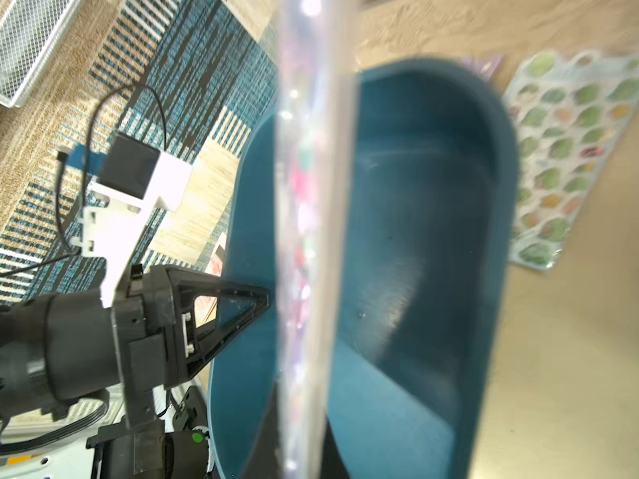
How far is point (153,390) from me, looking through this camera?
Options: 14.4cm | 7.6cm
Answer: 14.4cm
Can you tell if point (24,64) is more than 20cm away from the camera?
Options: Yes | No
Answer: Yes
How much extra depth does point (530,81) have over point (174,322)?
Options: 4.6cm | 6.9cm | 10.4cm | 15.7cm
Answer: 15.7cm
Estimate how far point (174,322) lies from point (530,81) in the physical scene.
Options: 38.6cm | 56.8cm
Answer: 38.6cm
